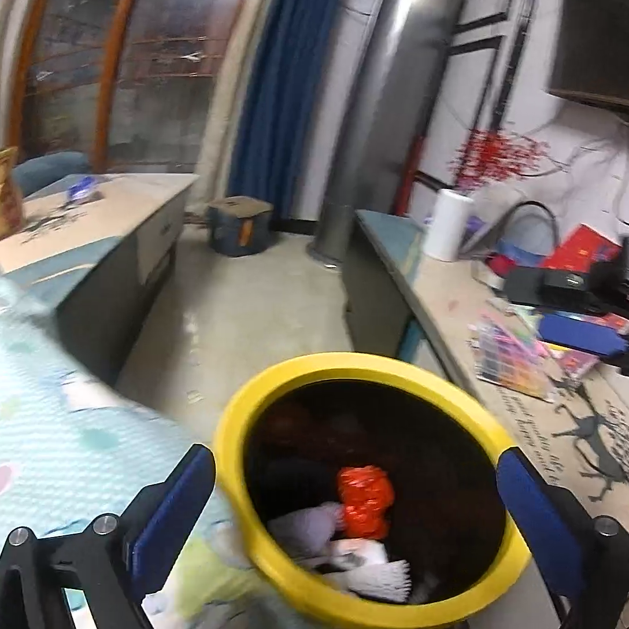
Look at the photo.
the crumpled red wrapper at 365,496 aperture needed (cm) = 6.2
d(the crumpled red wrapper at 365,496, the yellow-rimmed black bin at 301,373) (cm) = 17.6
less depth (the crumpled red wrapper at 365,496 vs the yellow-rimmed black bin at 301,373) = yellow-rimmed black bin
